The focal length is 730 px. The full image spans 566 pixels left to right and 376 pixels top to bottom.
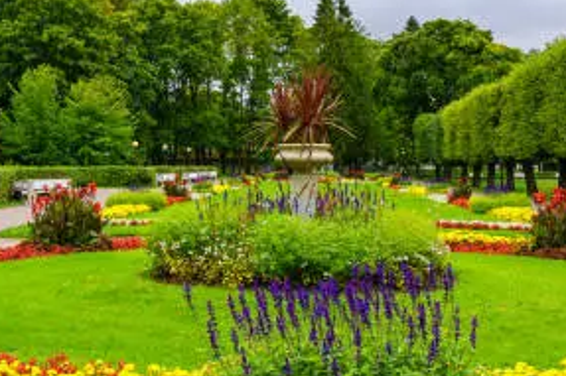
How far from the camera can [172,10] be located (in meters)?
61.2

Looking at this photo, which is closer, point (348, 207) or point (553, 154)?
point (348, 207)

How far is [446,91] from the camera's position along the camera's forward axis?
6582 cm

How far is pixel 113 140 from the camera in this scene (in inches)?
1697

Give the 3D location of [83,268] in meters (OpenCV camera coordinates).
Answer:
(-3.00, 1.23, 10.98)

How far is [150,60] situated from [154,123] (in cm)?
565

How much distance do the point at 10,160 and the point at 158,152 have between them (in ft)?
79.0

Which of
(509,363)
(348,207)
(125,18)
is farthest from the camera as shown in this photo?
(125,18)

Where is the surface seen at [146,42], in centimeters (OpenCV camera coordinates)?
(-1116, -1191, 6125)

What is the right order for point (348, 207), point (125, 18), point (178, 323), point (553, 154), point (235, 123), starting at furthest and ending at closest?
point (235, 123)
point (125, 18)
point (553, 154)
point (348, 207)
point (178, 323)

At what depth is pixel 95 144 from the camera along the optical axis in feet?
141

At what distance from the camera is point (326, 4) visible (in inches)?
2528

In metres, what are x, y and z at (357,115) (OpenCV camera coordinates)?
(6.34, -6.07, 61.52)

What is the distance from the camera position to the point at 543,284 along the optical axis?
9426mm

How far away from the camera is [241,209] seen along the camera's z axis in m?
11.9

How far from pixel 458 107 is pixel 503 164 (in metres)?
4.52

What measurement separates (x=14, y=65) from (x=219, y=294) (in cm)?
4672

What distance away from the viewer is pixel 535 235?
12.8 metres

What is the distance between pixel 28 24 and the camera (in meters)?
49.5

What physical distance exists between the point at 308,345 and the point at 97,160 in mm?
40088

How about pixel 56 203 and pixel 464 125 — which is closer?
pixel 56 203

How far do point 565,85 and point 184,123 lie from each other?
1590 inches
